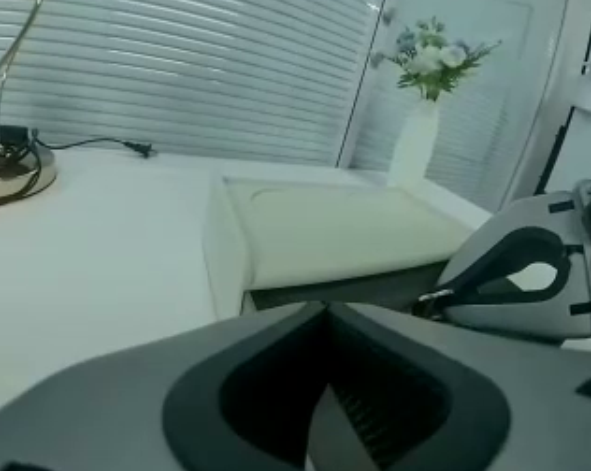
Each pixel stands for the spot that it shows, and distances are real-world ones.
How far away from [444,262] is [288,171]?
41.3 cm

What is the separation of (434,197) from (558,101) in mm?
1019

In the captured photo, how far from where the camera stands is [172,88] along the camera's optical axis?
1.482 ft

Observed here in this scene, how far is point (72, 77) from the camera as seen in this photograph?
37.3 cm

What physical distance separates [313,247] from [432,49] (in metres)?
0.43

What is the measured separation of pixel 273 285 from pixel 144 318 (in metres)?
0.12

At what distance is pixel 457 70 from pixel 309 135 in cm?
34.6

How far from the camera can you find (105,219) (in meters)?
0.30

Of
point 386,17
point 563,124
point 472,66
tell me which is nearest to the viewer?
point 472,66

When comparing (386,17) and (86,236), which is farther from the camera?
(386,17)

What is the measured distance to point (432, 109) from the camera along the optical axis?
1.484 ft

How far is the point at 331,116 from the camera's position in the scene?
60.7cm

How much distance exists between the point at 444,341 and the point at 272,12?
22.78 inches

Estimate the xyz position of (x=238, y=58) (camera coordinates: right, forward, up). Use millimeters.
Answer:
(-116, 461, 327)

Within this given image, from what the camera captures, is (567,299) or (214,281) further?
(214,281)

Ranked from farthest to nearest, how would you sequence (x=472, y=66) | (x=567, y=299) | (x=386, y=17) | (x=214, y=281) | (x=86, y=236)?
(x=386, y=17)
(x=472, y=66)
(x=86, y=236)
(x=214, y=281)
(x=567, y=299)

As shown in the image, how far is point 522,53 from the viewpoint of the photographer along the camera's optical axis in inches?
28.71

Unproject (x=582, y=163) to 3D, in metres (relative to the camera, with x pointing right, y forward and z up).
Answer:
(1.141, 0.775, 0.219)

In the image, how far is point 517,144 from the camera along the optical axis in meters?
1.02

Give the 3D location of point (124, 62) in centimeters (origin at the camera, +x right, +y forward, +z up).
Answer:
(-30.7, 39.4, 28.0)

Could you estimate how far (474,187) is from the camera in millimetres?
1028

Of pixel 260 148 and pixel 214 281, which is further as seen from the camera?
pixel 260 148

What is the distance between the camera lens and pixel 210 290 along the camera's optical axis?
25.6cm
